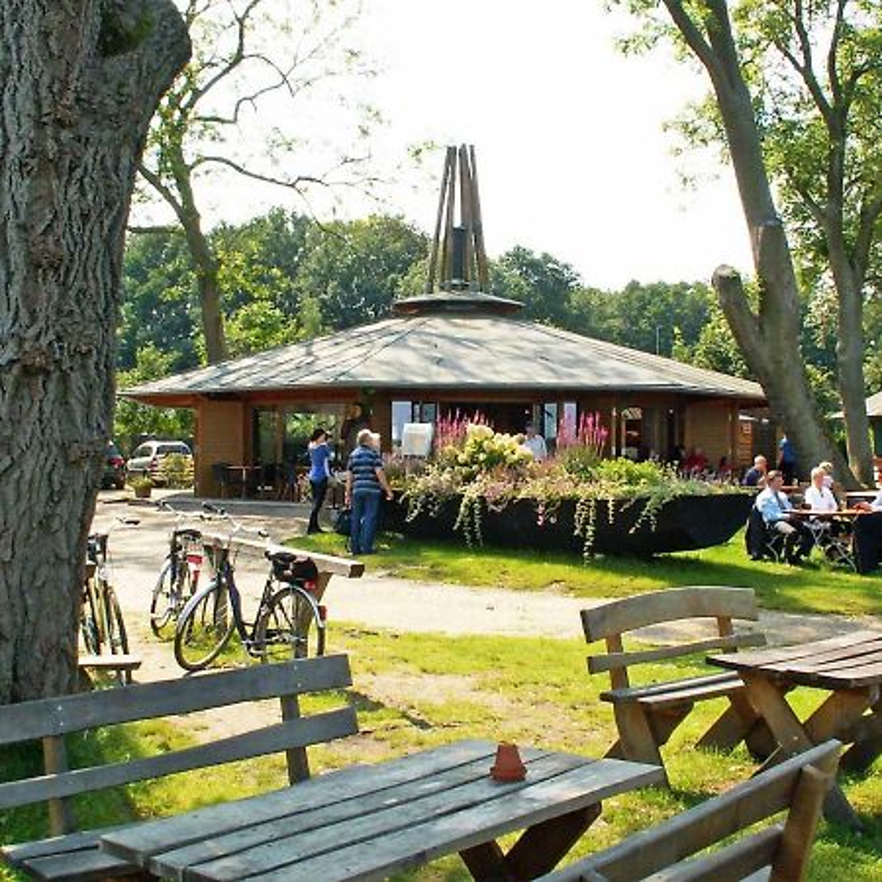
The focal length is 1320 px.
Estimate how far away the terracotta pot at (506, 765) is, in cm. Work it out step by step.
Edge pixels: (508, 742), (508, 783)
Physical span ≈ 12.3 cm
Apparent span = 783 - 742 = 41 px
Depth = focal length · physical span / apparent span = 1320 · 12.3 / 41 = 396.0 cm
